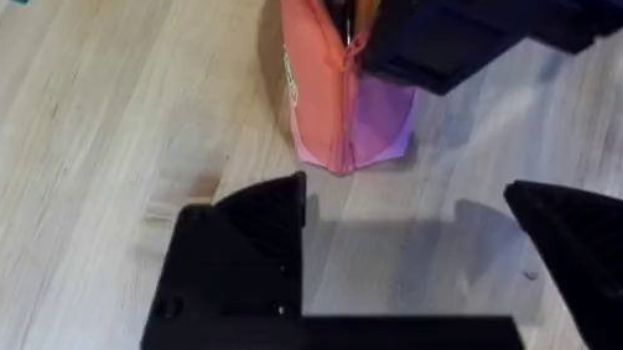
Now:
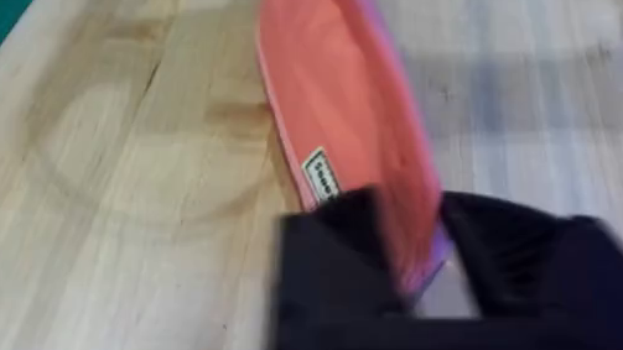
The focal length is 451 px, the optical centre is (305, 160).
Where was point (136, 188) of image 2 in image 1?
[176, 45]
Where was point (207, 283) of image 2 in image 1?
[219, 125]
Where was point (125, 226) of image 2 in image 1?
[166, 74]
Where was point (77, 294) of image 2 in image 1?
[131, 119]
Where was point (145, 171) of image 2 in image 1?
[184, 32]
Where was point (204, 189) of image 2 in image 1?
[227, 53]
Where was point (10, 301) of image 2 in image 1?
[88, 116]
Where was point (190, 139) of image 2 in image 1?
[221, 8]
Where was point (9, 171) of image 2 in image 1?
[87, 20]
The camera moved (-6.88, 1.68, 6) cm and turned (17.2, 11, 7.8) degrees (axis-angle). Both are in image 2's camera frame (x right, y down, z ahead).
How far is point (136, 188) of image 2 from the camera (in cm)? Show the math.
In image 1: (176, 45)
Lens distortion: small
Without the rotation = (176, 45) rotated by (-17.2, -11, -7.8) degrees = (74, 205)
Disparity in x = 74 - 136 = -62 px
Pixels from centre = 74 - 305 = -231 px
Depth = (focal length * move right - pixels from centre * move ahead) / disparity = (451 * (-6.88) - (-231) * 6) / (-62) = (-3102.88 - (-1386)) / (-62) = -1716.88 / (-62) = 27.7 cm
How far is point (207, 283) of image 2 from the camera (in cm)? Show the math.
In image 1: (219, 125)
Lens distortion: small
Without the rotation = (219, 125) rotated by (-17.2, -11, -7.8) degrees = (126, 284)
Disparity in x = 126 - 207 = -81 px
Pixels from centre = 126 - 305 = -179 px
Depth = (focal length * move right - pixels from centre * move ahead) / disparity = (451 * (-6.88) - (-179) * 6) / (-81) = (-3102.88 - (-1074)) / (-81) = -2028.88 / (-81) = 25.0 cm
